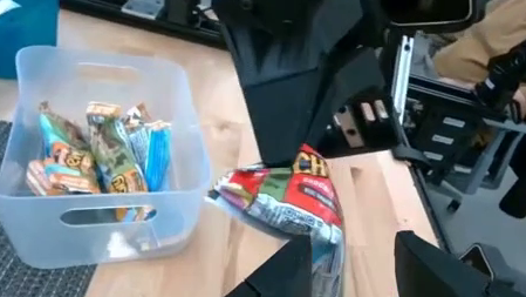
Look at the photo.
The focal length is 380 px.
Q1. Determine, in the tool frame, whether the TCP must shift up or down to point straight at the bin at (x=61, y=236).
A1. down

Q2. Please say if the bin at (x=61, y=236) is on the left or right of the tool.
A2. left

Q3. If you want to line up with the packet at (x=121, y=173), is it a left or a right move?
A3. left

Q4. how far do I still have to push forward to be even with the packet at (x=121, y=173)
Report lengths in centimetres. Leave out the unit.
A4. 20.1

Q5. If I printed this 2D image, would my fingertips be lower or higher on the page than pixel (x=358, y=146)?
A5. lower

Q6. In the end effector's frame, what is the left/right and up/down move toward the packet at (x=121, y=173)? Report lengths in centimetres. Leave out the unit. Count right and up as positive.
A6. (-17.4, -4.9)

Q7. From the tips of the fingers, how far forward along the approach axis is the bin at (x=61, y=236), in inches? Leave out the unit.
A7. 5.0

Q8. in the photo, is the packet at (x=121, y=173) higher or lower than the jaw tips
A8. higher

